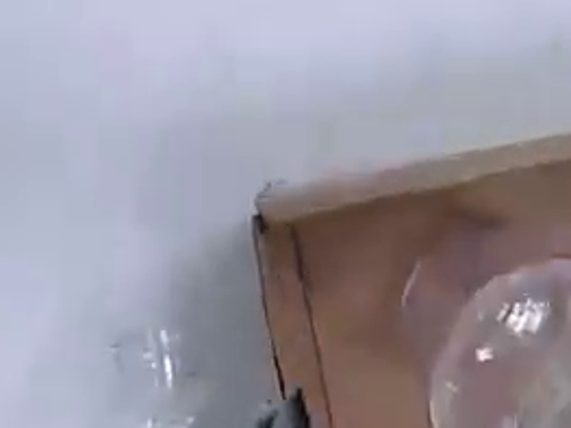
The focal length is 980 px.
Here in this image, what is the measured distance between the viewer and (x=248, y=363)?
0.743ft

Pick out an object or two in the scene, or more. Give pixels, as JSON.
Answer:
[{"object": "upright bottle", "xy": [554, 387]}]

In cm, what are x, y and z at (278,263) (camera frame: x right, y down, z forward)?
(-0.1, 1.1, 21.0)

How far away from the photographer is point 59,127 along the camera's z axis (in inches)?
8.91

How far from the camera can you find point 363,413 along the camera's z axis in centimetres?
22.6

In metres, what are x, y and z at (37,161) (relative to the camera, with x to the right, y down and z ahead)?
(-0.055, -0.011, 0.227)

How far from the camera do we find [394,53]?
0.728 ft

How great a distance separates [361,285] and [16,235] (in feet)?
0.258

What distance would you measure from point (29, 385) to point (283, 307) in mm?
66

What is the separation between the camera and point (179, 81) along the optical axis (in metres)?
0.224

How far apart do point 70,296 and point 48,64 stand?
52mm

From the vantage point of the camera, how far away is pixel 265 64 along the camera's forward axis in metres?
0.223

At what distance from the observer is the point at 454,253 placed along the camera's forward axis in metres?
0.221

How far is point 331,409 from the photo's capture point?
226 mm
